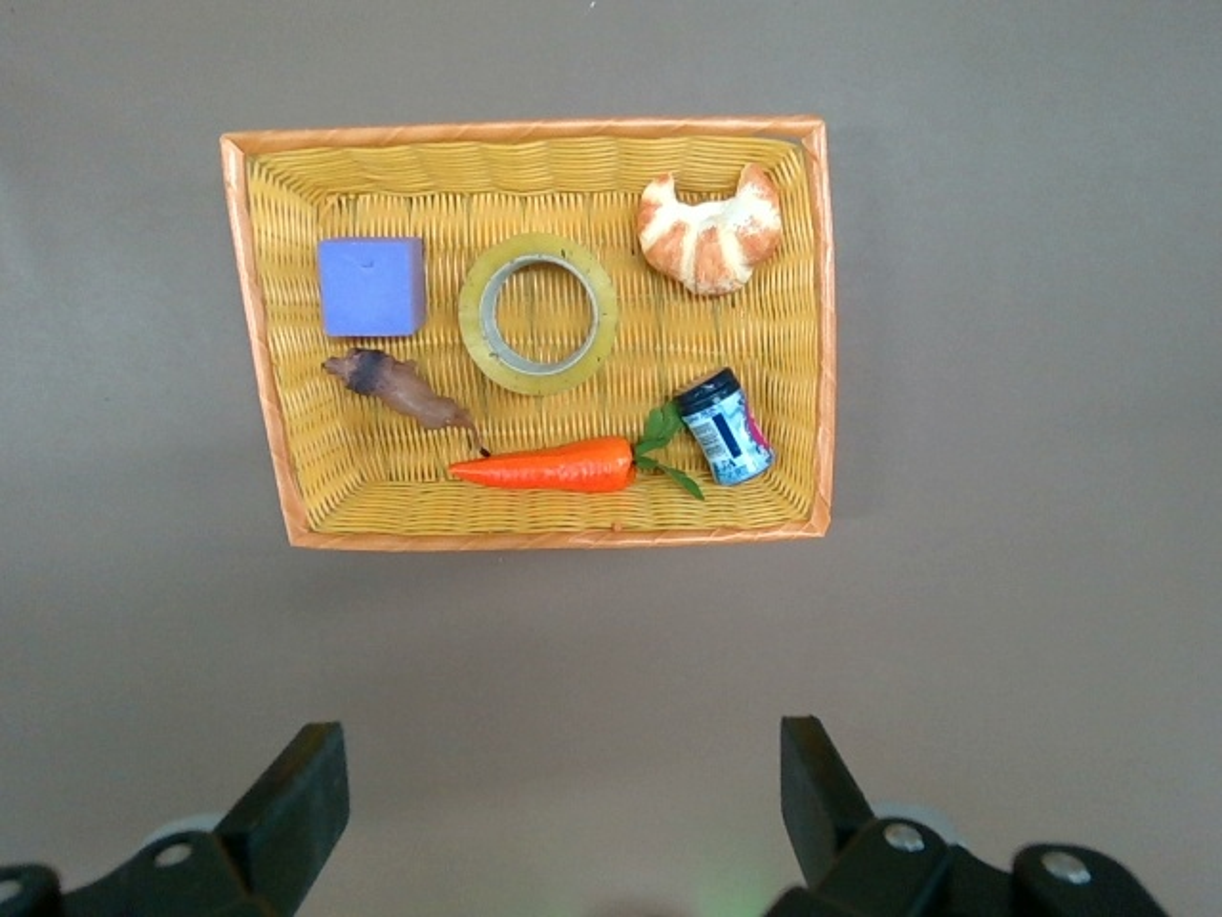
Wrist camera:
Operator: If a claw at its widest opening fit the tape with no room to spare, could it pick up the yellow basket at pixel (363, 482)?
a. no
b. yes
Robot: a
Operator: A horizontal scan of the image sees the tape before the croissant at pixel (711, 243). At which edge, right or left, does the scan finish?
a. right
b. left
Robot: a
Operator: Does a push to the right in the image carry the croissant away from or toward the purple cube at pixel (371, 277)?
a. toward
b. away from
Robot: b
